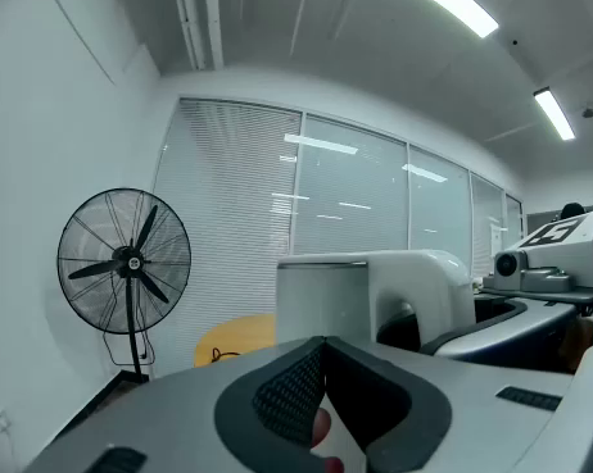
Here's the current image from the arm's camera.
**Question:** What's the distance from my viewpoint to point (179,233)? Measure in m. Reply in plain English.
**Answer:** The scene depth at point (179,233) is 1.14 m.

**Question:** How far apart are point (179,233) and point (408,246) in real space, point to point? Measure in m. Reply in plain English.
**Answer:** The segment joining point (179,233) and point (408,246) has a length of 1.84 m.

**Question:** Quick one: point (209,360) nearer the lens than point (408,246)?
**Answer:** yep

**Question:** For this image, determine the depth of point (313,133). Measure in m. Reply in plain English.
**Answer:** The z-distance from the camera to point (313,133) is 1.55 m.

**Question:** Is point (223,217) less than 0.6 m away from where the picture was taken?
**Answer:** nope

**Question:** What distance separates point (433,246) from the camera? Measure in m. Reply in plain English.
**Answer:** Seen from the camera, point (433,246) lies at a depth of 1.67 m.

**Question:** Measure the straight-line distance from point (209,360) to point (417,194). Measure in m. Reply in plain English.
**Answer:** As the crow flies, point (209,360) to point (417,194) is 2.06 m.

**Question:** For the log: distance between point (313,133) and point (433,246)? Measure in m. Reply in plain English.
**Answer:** The straight-line distance between point (313,133) and point (433,246) is 1.58 m.

